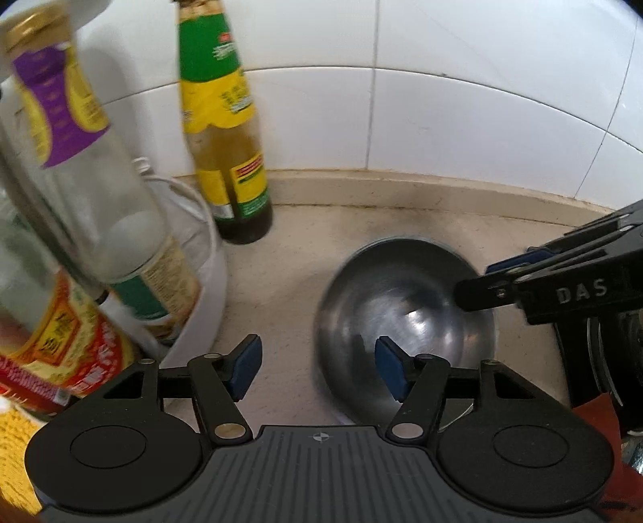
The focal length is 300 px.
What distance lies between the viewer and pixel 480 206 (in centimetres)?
34.1

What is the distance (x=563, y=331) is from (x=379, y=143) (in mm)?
291

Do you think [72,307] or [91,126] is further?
[72,307]

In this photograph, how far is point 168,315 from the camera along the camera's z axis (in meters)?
0.18

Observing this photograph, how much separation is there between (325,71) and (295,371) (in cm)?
27.4

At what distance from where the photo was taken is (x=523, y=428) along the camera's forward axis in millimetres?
52

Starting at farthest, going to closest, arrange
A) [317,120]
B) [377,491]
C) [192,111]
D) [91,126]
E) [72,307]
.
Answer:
[317,120], [192,111], [72,307], [91,126], [377,491]

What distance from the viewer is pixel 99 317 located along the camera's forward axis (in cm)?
14.3

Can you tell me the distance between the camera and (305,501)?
0.04 m

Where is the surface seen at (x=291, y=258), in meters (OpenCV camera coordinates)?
(-0.030, -0.013, 0.308)

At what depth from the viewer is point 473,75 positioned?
0.736ft

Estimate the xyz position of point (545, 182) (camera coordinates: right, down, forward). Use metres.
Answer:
(0.307, -0.121, 0.310)

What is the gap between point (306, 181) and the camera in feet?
1.09

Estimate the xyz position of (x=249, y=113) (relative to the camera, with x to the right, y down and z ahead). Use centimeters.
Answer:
(-5.9, -13.0, 21.8)

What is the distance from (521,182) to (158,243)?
0.41m

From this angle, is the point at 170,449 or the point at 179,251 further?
the point at 179,251

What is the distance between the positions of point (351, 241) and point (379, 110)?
145 mm

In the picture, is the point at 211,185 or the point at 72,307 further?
the point at 211,185

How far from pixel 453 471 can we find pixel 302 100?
0.31m

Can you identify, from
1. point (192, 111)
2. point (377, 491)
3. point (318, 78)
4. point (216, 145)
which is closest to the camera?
point (377, 491)

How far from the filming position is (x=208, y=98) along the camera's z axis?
0.19 metres

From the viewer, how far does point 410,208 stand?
0.35 metres

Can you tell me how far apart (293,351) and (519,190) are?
34.4 centimetres
